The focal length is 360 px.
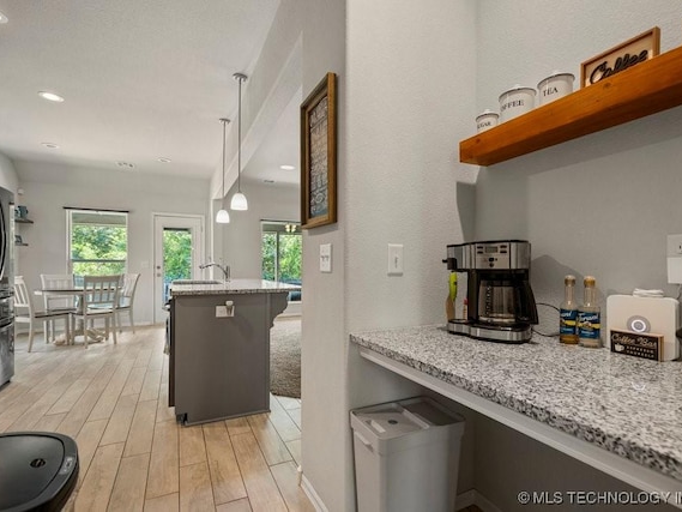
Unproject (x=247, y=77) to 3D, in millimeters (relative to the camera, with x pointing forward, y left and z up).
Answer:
(3076, 790, 1519)

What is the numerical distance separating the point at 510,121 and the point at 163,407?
3032 mm

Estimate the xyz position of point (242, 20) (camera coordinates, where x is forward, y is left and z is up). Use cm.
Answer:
(239, 65, 155)

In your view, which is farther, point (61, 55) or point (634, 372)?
point (61, 55)

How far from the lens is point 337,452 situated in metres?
1.45

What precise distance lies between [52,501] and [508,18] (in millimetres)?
2112

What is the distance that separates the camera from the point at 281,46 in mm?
2228

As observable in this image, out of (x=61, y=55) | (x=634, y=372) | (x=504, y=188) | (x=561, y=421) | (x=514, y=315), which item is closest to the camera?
(x=561, y=421)

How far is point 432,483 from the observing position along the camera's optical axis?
1.22 meters

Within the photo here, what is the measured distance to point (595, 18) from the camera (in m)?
1.17

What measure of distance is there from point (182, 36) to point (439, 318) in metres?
2.56

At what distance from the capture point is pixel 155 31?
249 centimetres

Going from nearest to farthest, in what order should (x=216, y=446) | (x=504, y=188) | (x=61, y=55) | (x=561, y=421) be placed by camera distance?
(x=561, y=421), (x=504, y=188), (x=216, y=446), (x=61, y=55)

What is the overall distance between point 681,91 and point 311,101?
52.0 inches

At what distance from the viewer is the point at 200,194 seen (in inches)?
265

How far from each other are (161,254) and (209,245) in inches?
32.6

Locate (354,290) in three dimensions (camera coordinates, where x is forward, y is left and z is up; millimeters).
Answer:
(1392, -53, -135)

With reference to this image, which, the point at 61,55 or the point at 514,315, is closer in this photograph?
the point at 514,315

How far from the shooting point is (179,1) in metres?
2.21

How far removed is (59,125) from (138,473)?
398 centimetres

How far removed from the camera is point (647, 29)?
3.39 feet

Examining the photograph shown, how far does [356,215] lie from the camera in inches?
54.4

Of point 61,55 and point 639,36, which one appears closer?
point 639,36
